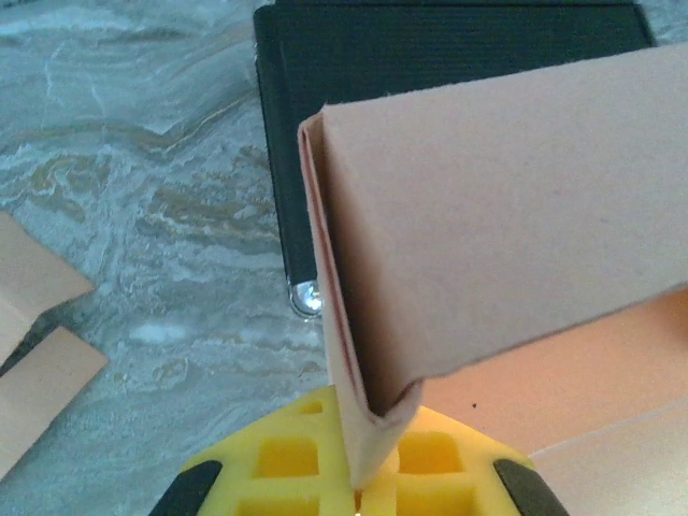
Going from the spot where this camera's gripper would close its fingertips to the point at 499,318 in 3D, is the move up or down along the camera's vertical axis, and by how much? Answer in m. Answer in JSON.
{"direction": "up", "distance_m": 0.028}

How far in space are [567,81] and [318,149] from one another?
47mm

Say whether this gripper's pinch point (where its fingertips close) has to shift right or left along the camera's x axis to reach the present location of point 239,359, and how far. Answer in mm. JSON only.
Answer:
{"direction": "left", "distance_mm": 72}

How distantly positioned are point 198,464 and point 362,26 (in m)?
0.28

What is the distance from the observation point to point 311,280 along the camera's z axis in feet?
0.73

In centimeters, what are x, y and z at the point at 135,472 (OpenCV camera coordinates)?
(-12.5, 12.5, 24.4)

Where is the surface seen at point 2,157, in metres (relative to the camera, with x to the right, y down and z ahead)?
(-0.230, -0.067, 0.276)

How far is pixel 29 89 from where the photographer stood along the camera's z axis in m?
0.29

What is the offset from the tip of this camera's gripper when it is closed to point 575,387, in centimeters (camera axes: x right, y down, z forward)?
(7.3, 0.7, 4.4)

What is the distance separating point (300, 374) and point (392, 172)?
0.23m

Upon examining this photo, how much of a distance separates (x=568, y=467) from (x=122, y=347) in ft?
0.81

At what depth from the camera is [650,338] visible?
14.7 cm

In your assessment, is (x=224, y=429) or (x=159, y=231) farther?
(x=159, y=231)

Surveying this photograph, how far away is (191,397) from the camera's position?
0.850 feet

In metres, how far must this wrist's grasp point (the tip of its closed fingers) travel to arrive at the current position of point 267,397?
0.19

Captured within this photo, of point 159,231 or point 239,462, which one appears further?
point 159,231

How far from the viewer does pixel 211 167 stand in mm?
299

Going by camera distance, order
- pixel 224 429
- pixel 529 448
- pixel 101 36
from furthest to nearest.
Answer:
1. pixel 101 36
2. pixel 224 429
3. pixel 529 448

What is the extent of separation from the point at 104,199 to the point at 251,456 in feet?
0.89

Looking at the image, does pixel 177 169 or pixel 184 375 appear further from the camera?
pixel 177 169

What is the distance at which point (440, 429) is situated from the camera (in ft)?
0.23

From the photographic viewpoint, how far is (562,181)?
0.06 metres

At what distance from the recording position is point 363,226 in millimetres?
60

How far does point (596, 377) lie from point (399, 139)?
0.12 meters

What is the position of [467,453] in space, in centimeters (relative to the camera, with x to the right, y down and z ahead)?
(1.8, 3.0, 6.4)

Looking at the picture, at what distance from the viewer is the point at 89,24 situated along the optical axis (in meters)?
0.31

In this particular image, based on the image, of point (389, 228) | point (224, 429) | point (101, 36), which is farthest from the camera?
point (101, 36)
